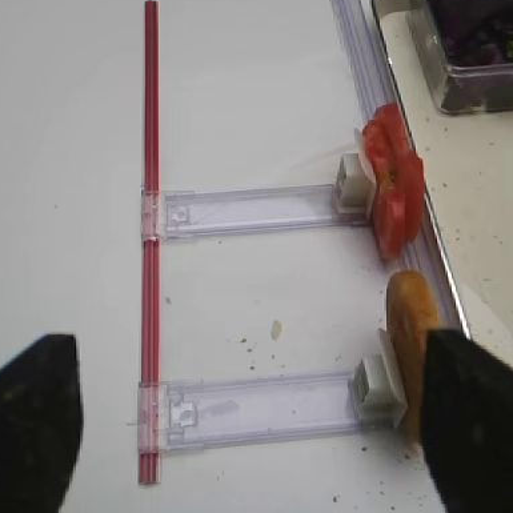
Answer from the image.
The gripper's remaining advance to be level with the tray at (505, 177) is 13.2 inches.
To center on the tray at (505, 177), the arm must translate right.
